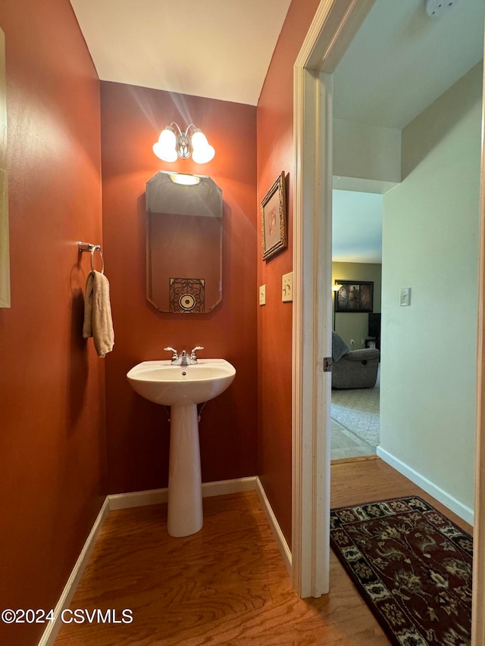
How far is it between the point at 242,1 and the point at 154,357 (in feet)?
5.67

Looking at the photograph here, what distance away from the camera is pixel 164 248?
1.55 meters

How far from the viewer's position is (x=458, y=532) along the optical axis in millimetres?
1328

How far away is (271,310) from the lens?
136 cm

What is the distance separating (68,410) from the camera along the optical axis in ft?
3.41

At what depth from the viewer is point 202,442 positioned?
163 cm

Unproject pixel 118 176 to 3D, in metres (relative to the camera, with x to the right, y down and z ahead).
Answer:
(-0.71, -0.85, 1.48)

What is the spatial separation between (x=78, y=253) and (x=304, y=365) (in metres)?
1.10

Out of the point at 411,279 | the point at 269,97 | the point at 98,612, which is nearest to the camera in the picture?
the point at 98,612

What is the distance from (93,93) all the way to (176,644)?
2422mm

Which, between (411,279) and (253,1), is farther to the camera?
(411,279)

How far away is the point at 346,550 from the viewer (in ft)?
4.01

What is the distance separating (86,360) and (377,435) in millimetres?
2525

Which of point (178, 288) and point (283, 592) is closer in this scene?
point (283, 592)

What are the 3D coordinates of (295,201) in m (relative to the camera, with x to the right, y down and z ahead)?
(0.21, -0.48, 1.01)

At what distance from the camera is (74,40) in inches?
44.6

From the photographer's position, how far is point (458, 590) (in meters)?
1.04

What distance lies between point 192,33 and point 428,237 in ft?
5.67

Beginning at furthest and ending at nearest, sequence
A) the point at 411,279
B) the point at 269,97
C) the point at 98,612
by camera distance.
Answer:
1. the point at 411,279
2. the point at 269,97
3. the point at 98,612

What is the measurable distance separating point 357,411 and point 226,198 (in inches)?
109

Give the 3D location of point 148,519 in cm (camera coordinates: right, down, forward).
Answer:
(-52, 110, 144)

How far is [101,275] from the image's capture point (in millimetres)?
1210
